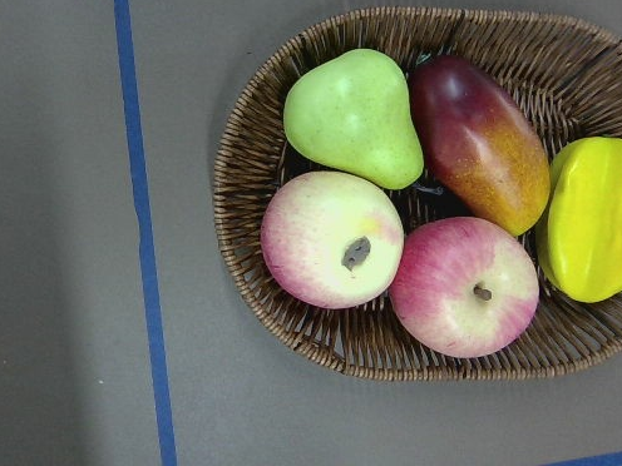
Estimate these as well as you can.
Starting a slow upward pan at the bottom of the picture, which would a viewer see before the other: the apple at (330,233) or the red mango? the apple
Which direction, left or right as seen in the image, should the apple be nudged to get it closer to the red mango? right
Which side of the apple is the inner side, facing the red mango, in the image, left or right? right
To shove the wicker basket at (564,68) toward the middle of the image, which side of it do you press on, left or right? right
